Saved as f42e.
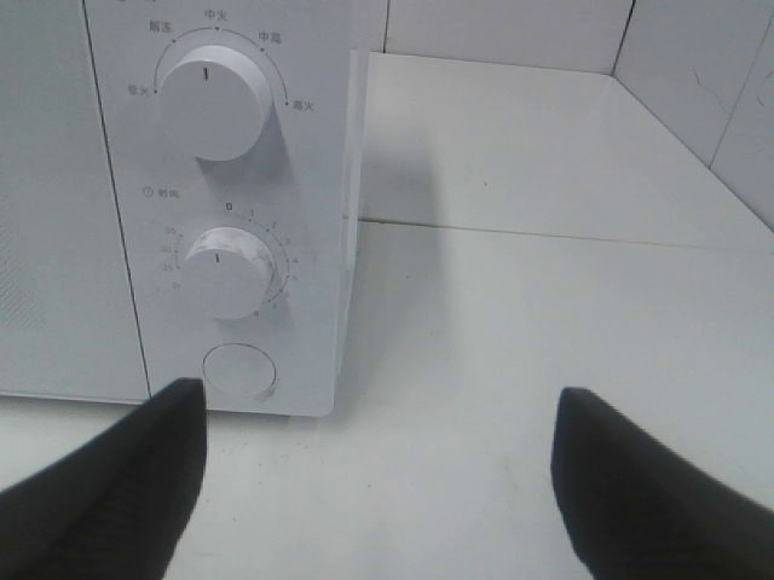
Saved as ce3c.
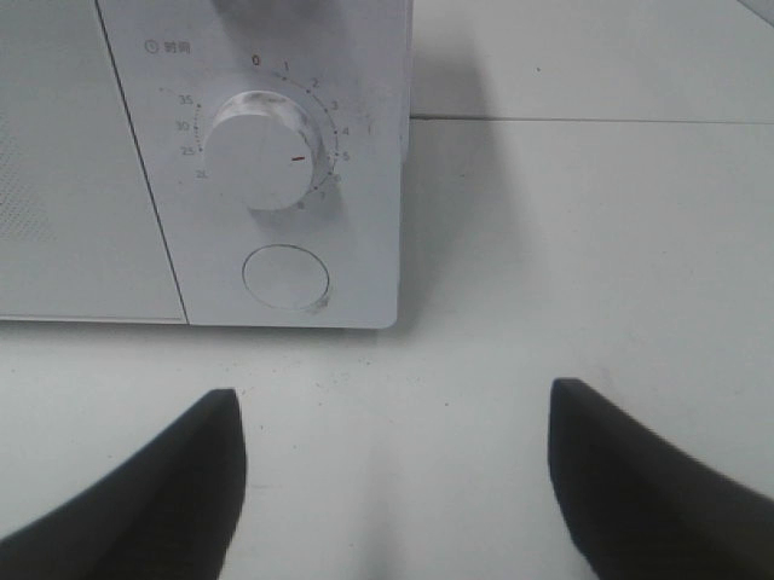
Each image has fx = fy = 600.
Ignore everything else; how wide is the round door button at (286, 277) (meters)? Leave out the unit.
0.04
